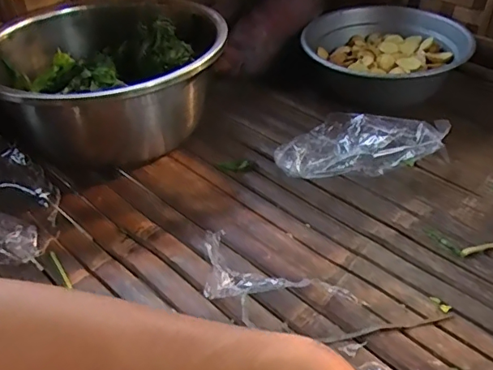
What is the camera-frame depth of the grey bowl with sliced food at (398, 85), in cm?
76.8
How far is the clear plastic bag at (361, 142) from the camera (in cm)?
61.9
